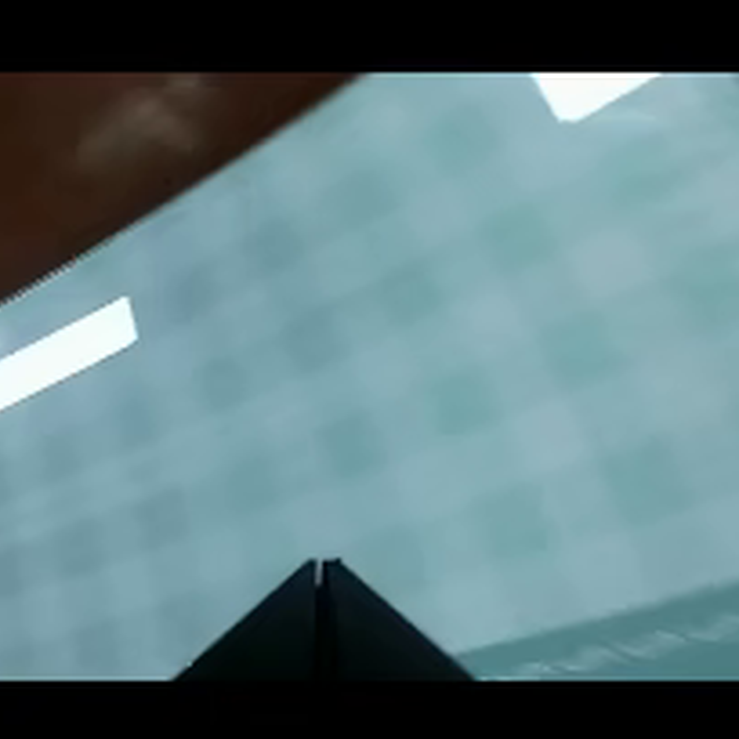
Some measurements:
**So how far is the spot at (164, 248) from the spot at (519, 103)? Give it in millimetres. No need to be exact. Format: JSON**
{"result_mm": 278}

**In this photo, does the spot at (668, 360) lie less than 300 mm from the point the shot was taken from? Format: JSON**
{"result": false}

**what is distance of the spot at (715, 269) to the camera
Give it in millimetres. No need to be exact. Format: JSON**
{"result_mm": 487}

